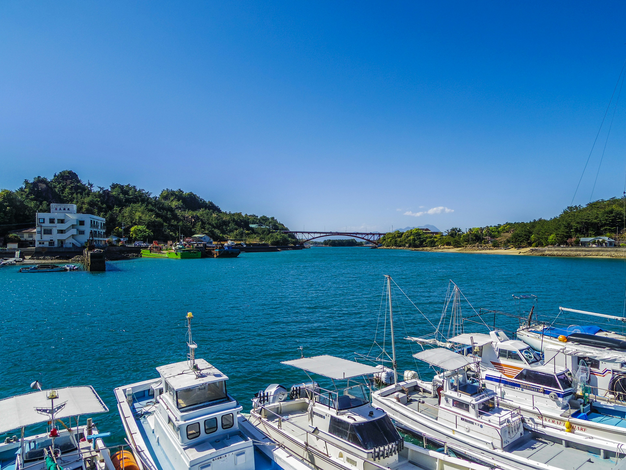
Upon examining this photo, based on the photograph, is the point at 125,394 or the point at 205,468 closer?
the point at 205,468

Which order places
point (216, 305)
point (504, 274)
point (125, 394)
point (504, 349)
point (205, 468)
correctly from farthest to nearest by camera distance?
point (504, 274)
point (216, 305)
point (504, 349)
point (125, 394)
point (205, 468)

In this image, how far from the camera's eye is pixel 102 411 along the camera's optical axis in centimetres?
1004

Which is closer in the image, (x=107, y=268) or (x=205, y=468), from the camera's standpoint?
(x=205, y=468)

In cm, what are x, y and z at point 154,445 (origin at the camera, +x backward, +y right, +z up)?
(-1129, -510, -674)

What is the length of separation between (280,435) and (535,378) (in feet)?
34.9

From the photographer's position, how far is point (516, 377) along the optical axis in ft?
49.5

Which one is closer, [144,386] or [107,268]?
[144,386]

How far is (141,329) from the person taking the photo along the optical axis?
2925 cm

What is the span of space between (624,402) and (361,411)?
36.9 ft

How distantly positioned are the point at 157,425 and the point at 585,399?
15.9 m

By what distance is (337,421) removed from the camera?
35.9 ft

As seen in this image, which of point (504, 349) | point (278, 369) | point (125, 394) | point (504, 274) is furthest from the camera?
point (504, 274)

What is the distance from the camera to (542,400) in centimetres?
1393

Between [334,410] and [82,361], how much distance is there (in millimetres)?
18864

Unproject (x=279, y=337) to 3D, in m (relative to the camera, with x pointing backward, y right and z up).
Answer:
(-27.58, -2.61, -7.99)

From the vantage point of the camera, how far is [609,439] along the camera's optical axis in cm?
1183

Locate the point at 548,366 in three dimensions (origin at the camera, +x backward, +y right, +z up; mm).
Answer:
(-16156, 10795, -6021)

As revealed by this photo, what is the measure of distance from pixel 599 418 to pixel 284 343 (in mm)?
18161

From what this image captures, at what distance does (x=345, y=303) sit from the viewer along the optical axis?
41.2 m

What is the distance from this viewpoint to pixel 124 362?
2217 centimetres

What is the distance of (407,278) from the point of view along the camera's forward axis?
2466 inches

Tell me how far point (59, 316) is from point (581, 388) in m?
40.2
